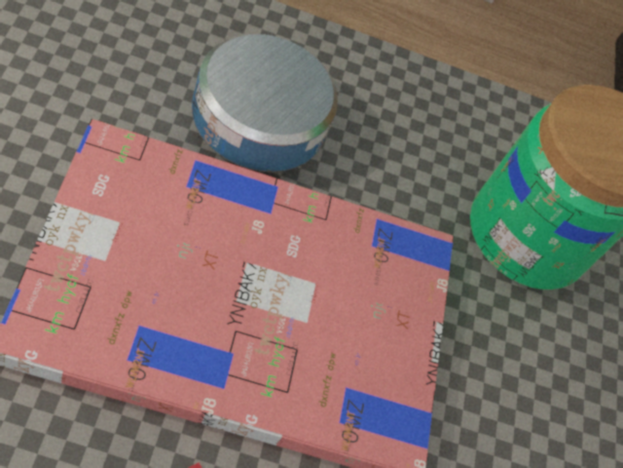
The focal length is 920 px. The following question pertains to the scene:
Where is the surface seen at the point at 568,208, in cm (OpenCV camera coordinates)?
(13.7, -1.4, 49.5)

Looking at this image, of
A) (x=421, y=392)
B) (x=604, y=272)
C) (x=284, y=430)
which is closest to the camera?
(x=284, y=430)

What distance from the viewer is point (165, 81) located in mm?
573

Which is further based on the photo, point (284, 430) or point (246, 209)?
point (246, 209)

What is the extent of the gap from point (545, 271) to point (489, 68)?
1265mm

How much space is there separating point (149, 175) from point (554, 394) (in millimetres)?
261

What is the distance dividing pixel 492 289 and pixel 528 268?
0.026 meters

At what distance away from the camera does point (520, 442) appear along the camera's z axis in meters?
0.505

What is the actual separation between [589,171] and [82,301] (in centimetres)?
26.9

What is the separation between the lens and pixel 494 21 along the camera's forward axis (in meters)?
1.820

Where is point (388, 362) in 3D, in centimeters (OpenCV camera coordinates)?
(4.1, 6.8, 49.5)

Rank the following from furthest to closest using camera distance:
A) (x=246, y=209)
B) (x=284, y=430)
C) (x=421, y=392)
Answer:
(x=246, y=209) → (x=421, y=392) → (x=284, y=430)

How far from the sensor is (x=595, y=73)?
1.819 metres

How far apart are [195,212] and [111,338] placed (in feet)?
0.296

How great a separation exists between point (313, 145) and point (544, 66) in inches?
53.02

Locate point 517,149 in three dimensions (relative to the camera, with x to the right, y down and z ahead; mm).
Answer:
(116, -47, 521)

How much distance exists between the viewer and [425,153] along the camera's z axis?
59.9 centimetres

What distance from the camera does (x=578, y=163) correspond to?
481 mm

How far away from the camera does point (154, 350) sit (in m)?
0.462

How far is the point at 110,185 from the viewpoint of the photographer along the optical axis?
1.662 feet

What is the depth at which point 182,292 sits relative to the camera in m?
0.484

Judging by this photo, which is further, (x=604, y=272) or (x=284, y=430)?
(x=604, y=272)

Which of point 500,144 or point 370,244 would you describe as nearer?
point 370,244
